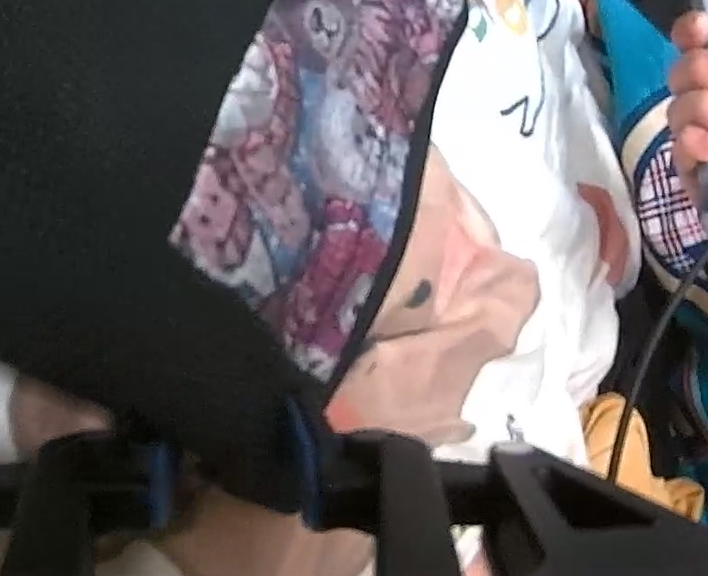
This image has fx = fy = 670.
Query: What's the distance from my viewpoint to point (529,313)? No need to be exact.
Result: 274 mm
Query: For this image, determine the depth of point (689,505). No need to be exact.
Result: 459 mm
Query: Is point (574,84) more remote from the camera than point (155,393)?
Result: yes
